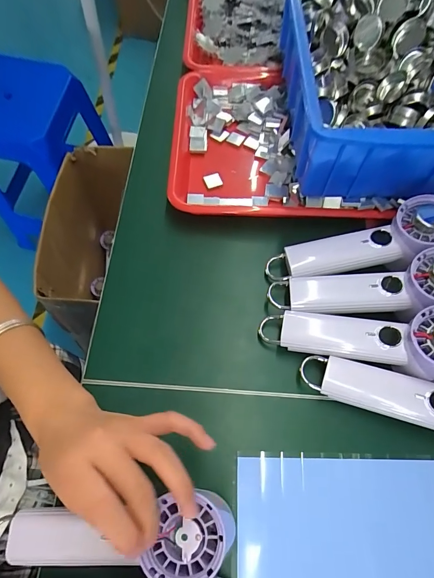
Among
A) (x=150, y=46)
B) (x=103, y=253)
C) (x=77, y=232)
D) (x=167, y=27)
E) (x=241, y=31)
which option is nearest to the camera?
(x=241, y=31)

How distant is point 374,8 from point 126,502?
0.531 metres

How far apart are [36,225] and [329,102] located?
3.279ft

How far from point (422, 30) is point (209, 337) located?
38.6cm

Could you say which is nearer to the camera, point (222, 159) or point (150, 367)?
point (150, 367)

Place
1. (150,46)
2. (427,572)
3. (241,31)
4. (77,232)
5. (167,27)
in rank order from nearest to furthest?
(427,572)
(241,31)
(167,27)
(77,232)
(150,46)

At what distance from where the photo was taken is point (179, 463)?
0.207 metres

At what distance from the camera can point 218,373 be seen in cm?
33.1

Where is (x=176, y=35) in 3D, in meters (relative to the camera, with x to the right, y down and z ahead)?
(-0.059, -0.368, 0.597)

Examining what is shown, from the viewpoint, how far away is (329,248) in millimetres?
379

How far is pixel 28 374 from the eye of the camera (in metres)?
0.287

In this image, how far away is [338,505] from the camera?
378 mm

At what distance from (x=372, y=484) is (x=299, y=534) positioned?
0.113 metres

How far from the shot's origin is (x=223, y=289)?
1.277ft

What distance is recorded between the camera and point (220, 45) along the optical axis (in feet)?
1.857

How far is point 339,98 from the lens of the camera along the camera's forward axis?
1.309 feet

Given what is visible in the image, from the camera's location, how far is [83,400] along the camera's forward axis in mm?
275

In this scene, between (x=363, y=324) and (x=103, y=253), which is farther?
(x=103, y=253)

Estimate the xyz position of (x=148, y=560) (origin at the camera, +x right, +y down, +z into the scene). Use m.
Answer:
(-0.048, 0.190, 0.201)

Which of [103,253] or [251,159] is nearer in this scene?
[251,159]

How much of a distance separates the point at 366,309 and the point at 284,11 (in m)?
0.430

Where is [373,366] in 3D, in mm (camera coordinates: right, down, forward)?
(151, 78, 309)

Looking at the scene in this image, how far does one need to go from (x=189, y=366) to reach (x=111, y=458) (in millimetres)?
142
